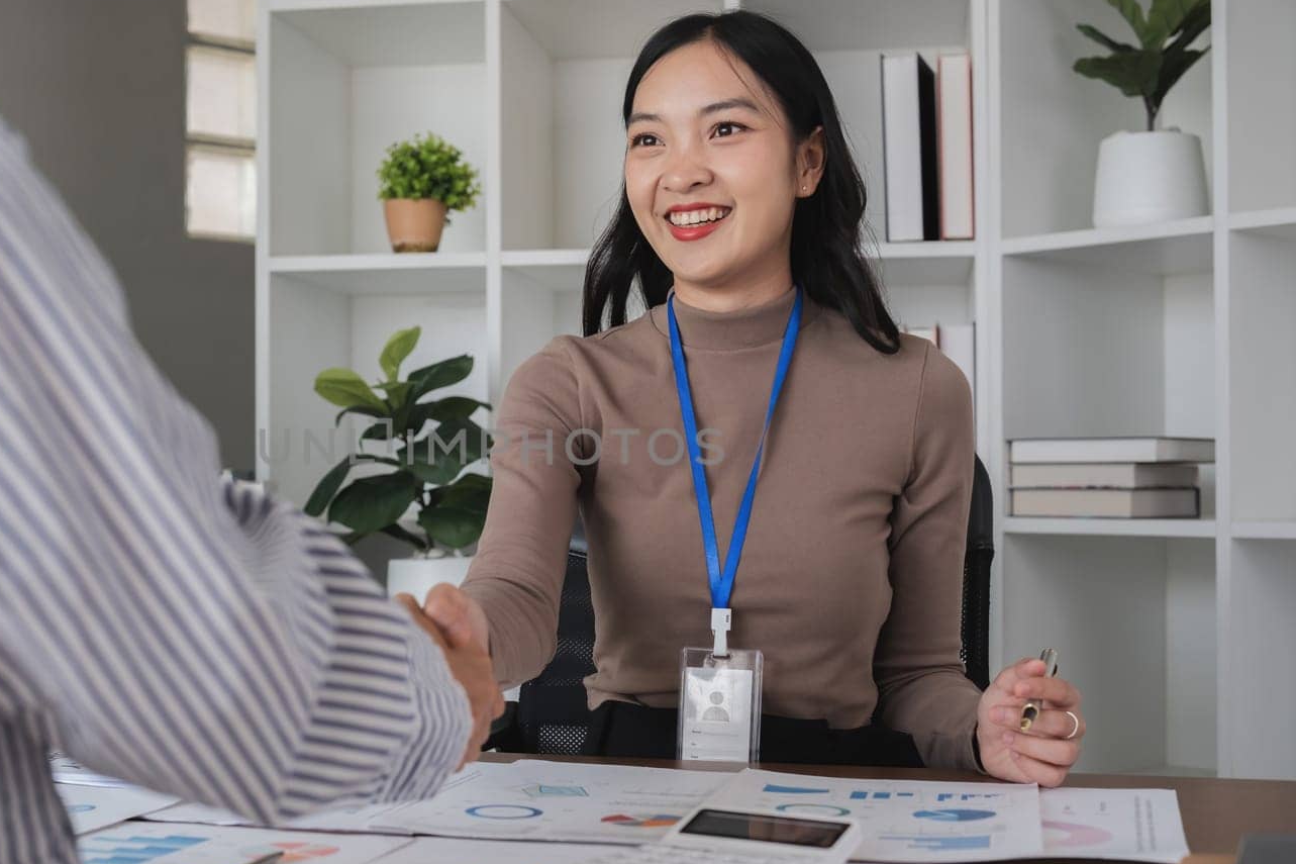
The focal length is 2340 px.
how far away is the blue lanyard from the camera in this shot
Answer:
About 2.05 m
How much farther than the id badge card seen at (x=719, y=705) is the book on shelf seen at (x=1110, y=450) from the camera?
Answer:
About 0.82 m
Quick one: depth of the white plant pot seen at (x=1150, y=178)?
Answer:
About 2.71 m
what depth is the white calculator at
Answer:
About 1.39 m
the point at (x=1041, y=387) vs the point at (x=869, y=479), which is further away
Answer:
The point at (x=1041, y=387)
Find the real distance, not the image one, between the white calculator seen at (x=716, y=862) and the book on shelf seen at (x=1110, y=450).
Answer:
About 1.42 m
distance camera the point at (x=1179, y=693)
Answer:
About 2.96 m
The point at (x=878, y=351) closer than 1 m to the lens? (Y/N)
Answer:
N
